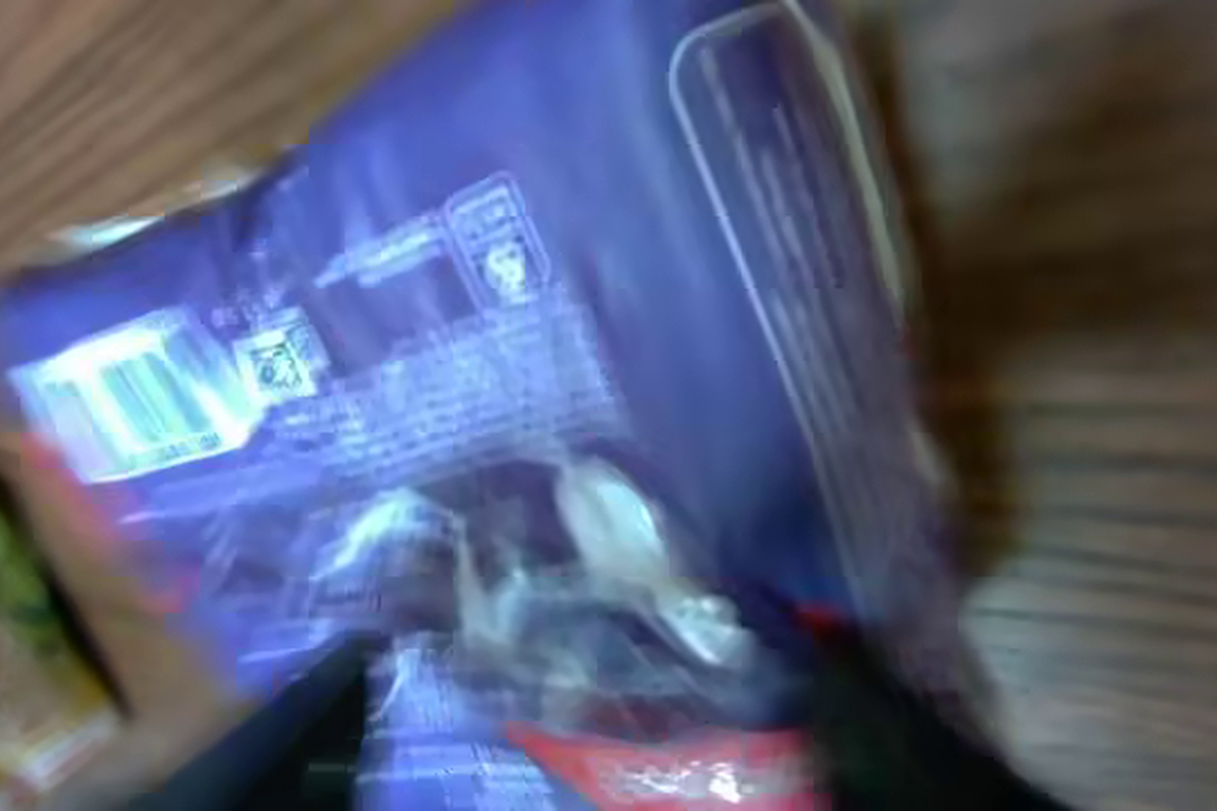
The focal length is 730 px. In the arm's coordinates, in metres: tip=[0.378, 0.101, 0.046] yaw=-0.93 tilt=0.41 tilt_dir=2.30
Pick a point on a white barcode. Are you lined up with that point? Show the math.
White barcode: at (134, 395)
Spot straight below the gripper: (668, 532)
Offset right in the picture ≈ -0.146 m
Offset up in the picture ≈ -0.008 m (as if seen from straight overhead; perspective puts the point's pixel above the landing spot)
Picture right, in the arm's axes = (cos(yaw), sin(yaw)) = (cos(-0.93), sin(-0.93)) = (0.598, -0.802)
Picture up, in the arm's axes = (-sin(yaw), cos(yaw)) = (0.802, 0.598)
Move = offset right × picture right + offset up × picture up = -0.146 × (0.598, -0.802) + (-0.008) × (0.802, 0.598) = (-0.094, 0.112) m
New position = tip + move = (0.378, 0.101) + (-0.094, 0.112) = (0.284, 0.213) m
Distance to move = √((-0.094)² + 0.112²) = 0.146 m
Lined up (within 0.02 m)? 0.146 ≥ 0.02, so no
